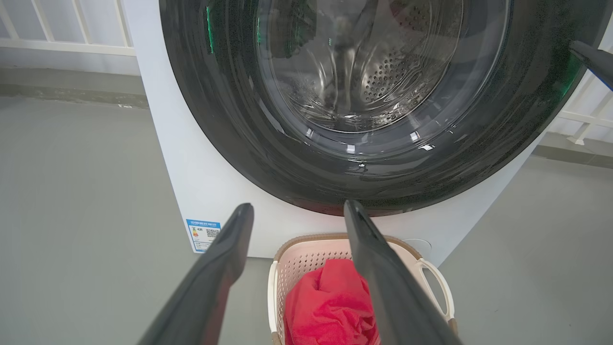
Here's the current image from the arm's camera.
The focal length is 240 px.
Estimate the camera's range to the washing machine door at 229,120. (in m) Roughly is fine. 0.28 meters
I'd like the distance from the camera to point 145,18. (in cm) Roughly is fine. 24 centimeters
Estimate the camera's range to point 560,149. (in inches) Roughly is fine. 41 inches
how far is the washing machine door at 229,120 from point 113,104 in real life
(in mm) 990 millimeters
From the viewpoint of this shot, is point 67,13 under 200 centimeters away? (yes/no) yes
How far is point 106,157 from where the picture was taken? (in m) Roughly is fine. 0.73 meters
